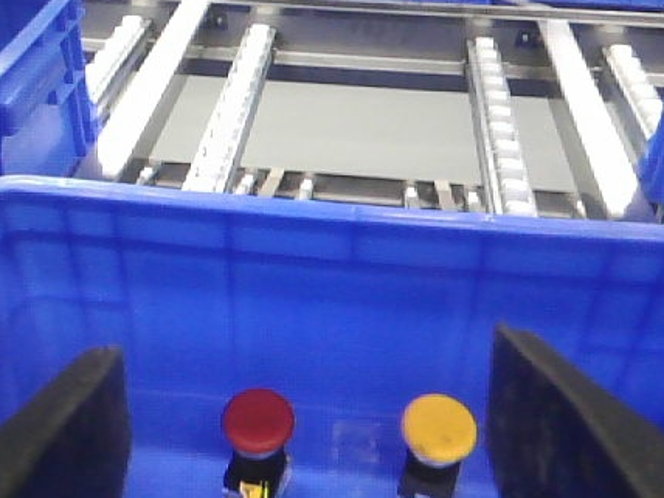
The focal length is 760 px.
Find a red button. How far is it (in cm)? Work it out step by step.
Location: (256, 421)
Endpoints: (222, 421), (293, 421)
Apparent size = 293 - 222 = 71 px
Physical size ~ 3.8 cm
Depth = focal length * physical size / apparent size = 760 * 3.8 / 71 = 40.7 cm
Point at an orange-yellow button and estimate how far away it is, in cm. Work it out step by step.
Location: (439, 424)
Endpoints: (422, 395), (455, 460)
Apparent size = sqrt((455 - 422)**2 + (460 - 395)**2) = 73 px
Physical size ~ 3.7 cm
Depth = focal length * physical size / apparent size = 760 * 3.7 / 73 = 38.5 cm
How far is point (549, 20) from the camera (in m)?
1.023
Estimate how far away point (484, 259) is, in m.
0.412
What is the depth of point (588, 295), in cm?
41.9
